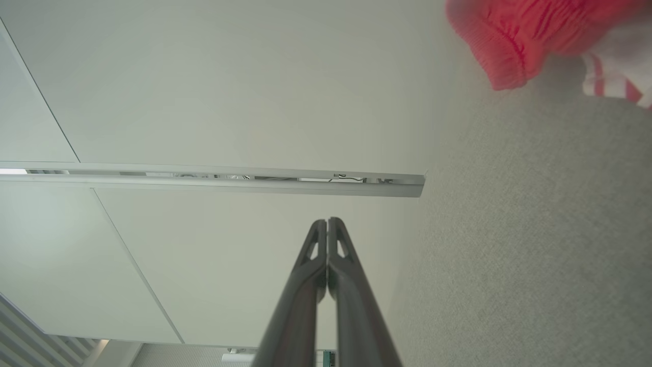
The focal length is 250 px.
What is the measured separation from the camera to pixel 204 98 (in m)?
0.626

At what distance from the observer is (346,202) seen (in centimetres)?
76.8

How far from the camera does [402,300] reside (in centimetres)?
49.0

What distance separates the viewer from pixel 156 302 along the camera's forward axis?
1100 millimetres

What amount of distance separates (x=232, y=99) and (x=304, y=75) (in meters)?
0.194

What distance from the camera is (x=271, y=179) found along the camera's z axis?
753mm

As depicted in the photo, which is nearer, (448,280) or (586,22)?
(586,22)

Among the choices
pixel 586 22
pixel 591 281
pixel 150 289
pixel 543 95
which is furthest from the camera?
pixel 150 289

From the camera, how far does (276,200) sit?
2.551 ft

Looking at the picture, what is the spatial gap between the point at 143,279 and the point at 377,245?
0.952 m

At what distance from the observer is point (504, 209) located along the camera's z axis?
0.215 m

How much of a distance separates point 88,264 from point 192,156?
0.743 m

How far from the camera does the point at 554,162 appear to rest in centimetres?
16.6

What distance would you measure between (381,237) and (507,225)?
633 mm

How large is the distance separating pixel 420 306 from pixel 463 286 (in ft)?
0.454

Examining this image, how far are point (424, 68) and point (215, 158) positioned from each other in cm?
59.1

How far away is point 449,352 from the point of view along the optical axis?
0.285 metres

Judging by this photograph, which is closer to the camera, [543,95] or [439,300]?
[543,95]

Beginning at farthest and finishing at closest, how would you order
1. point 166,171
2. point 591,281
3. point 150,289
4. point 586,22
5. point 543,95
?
point 150,289 → point 166,171 → point 543,95 → point 591,281 → point 586,22

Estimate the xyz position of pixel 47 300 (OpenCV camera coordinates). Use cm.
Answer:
(-134.2, 46.8, 113.6)

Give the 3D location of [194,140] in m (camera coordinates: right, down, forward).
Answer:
(-0.363, -0.176, 0.691)

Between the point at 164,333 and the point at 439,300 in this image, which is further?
the point at 164,333

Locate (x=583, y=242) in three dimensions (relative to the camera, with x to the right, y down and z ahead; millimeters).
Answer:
(152, 23, 141)
